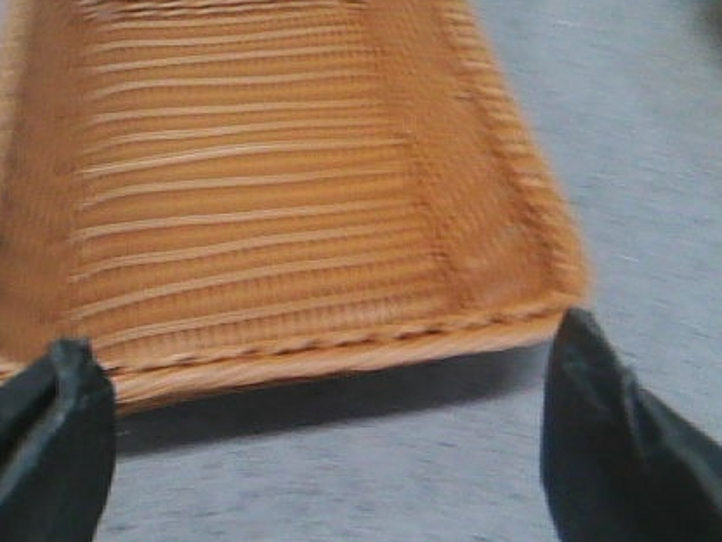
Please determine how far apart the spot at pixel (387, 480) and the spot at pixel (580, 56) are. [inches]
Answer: Roughly 12.8 in.
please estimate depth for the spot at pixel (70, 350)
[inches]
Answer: Roughly 4.0 in.
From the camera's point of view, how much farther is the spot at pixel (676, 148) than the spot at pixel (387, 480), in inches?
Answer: Roughly 5.7 in.
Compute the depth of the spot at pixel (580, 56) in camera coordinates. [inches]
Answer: Roughly 21.4 in.
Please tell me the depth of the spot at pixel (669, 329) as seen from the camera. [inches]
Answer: Roughly 15.8 in.
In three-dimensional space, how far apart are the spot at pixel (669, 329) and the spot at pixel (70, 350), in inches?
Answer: Roughly 13.7 in.
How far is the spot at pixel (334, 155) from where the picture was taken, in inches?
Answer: Roughly 17.5 in.
